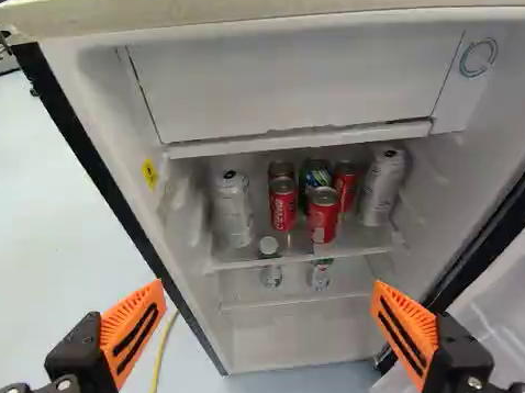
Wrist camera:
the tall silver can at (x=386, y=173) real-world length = 6.3 inches
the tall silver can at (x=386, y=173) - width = 2.5 inches
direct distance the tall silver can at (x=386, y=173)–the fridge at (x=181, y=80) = 13.8 inches
